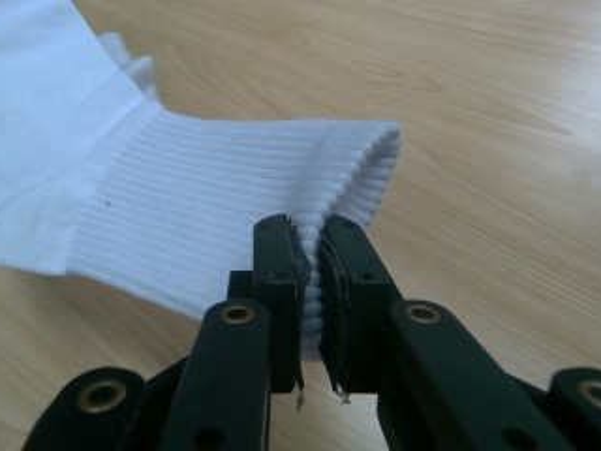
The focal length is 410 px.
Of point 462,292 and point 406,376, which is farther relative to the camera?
point 462,292

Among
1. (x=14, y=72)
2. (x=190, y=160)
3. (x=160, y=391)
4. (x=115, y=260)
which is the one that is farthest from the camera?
(x=14, y=72)

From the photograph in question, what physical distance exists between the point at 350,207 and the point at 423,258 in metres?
0.079

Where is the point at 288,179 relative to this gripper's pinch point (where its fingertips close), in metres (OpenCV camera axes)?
(-0.004, -0.022, 0.022)

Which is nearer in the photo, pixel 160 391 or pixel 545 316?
pixel 160 391

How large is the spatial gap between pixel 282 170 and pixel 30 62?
13.7 cm

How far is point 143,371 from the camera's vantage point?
177mm

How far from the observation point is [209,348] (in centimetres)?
6.1

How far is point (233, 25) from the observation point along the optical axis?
1.032 ft

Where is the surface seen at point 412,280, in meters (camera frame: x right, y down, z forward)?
(0.051, 0.025, 0.193)

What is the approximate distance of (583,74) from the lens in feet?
0.847

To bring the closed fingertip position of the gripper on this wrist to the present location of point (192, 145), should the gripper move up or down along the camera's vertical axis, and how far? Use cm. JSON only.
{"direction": "up", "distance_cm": 3.8}

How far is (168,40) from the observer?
31.0 centimetres

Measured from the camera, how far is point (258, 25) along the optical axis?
1.024 ft

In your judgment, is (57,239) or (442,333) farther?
(57,239)

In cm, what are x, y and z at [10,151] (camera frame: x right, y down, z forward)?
(-12.1, -3.1, 16.0)

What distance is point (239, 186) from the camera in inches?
5.35

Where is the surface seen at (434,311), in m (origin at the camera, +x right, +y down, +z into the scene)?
(0.023, 0.015, 0.074)

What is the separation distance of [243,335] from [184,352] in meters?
0.130

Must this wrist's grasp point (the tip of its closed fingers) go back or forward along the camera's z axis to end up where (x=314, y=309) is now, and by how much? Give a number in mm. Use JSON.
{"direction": "back", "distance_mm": 22}

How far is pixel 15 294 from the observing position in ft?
0.656

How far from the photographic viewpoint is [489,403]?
0.175 ft

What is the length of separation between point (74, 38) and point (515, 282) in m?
0.235

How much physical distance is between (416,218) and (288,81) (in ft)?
0.428

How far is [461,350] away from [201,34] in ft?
1.034

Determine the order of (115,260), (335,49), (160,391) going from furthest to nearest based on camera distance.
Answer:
(335,49)
(115,260)
(160,391)

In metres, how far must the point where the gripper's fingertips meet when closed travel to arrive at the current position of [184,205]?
0.046
